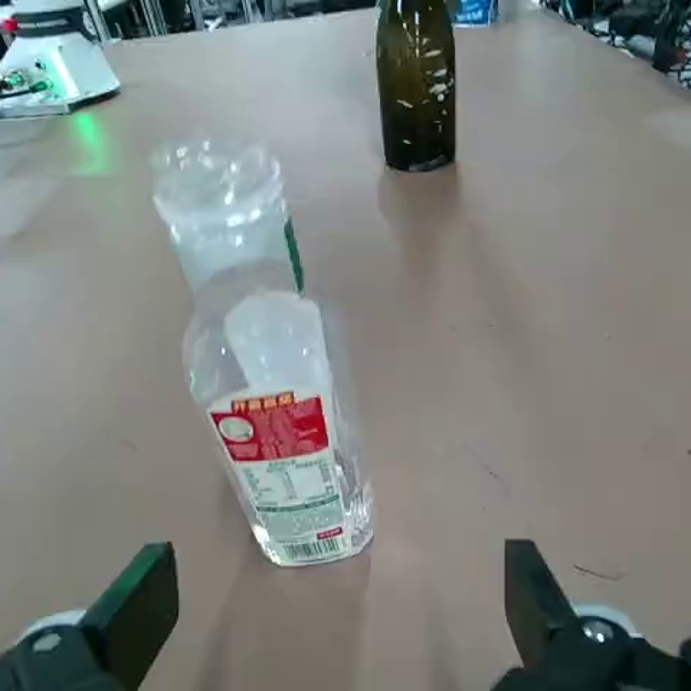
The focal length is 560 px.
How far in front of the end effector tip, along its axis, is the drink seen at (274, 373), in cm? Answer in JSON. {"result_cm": 4.8}
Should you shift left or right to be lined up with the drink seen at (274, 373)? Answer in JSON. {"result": "left"}
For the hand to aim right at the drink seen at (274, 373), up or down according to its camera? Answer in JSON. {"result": "up"}
